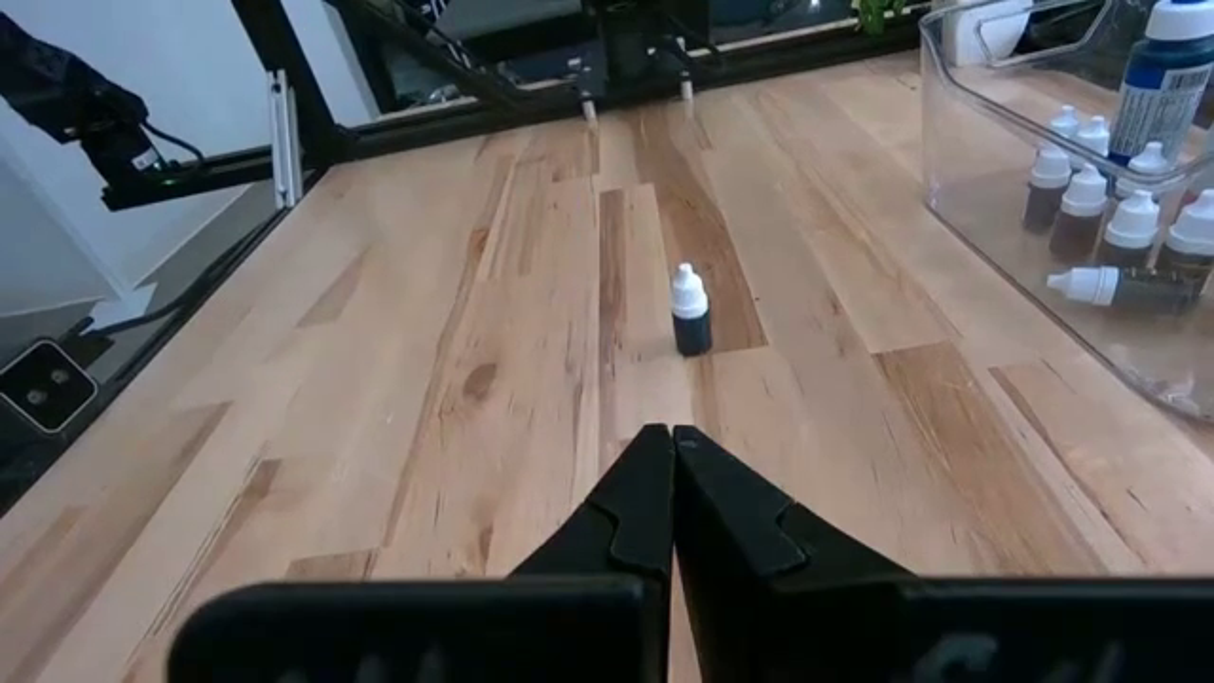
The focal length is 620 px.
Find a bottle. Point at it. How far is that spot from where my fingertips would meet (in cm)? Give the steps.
Where the fingertips would meet: at (666, 449), depth ≈ 10.9 cm
Bottle: at (689, 296), depth ≈ 30.2 cm
Ahead = object depth - fingertip depth = 30.2 - 10.9 = 19.3 cm
Right of the fingertips ≈ 3.0 cm
Down from the fingertips ≈ -4.1 cm
Distance = sqrt(ahead^2 + right^2 + down^2) = sqrt(19.3^2 + 3.0^2 + (-4.1)^2) = 20.0 cm
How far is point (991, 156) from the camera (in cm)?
42.9
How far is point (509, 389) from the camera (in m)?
0.328
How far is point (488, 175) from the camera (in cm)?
59.6
